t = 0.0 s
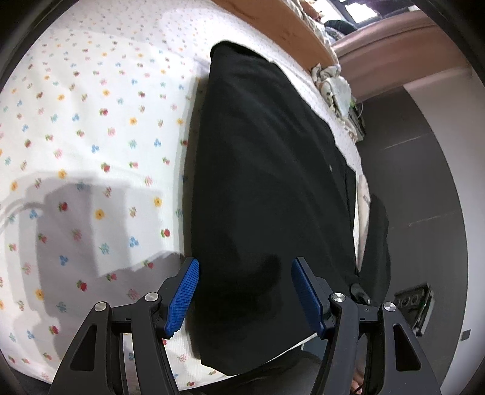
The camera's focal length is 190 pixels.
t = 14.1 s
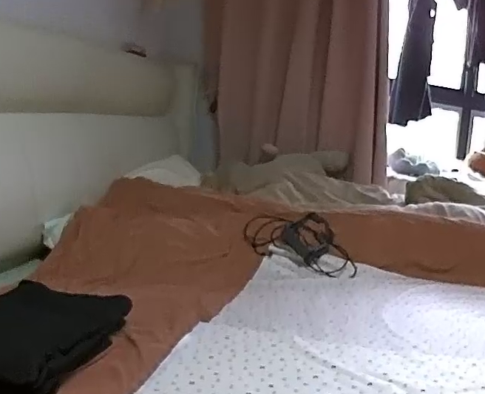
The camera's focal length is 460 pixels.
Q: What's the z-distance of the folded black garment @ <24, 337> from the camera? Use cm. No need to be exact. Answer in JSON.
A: {"answer_cm": 57}
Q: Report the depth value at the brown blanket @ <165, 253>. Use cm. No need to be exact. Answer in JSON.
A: {"answer_cm": 108}
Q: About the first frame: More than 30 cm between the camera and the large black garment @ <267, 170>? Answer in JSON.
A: {"answer": false}
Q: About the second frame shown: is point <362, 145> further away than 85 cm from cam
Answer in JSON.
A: {"answer": true}
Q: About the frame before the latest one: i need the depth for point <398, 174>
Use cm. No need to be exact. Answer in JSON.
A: {"answer_cm": 111}
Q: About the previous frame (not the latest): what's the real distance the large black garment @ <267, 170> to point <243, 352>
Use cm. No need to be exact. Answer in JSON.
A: {"answer_cm": 14}
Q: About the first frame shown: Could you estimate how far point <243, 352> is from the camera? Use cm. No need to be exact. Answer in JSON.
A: {"answer_cm": 11}
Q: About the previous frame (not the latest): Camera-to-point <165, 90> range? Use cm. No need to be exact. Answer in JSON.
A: {"answer_cm": 15}
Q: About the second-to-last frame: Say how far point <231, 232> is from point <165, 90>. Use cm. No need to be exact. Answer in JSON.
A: {"answer_cm": 15}
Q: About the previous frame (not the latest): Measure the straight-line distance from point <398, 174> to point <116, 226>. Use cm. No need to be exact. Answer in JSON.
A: {"answer_cm": 172}
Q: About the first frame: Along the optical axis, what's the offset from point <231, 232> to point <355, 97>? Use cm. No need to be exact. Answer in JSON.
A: {"answer_cm": 119}
